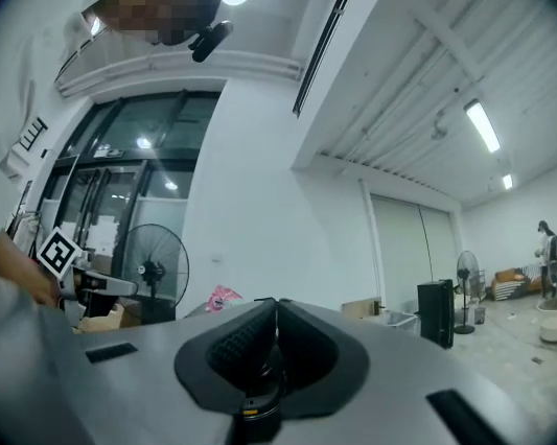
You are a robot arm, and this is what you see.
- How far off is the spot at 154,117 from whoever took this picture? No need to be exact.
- about 2.16 m
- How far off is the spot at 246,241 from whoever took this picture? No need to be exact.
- about 1.62 m
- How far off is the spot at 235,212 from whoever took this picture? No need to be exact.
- about 1.68 m
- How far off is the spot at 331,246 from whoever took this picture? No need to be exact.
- about 1.82 m
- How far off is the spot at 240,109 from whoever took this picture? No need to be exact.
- about 2.16 m
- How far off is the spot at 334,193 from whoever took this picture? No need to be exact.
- about 2.06 m
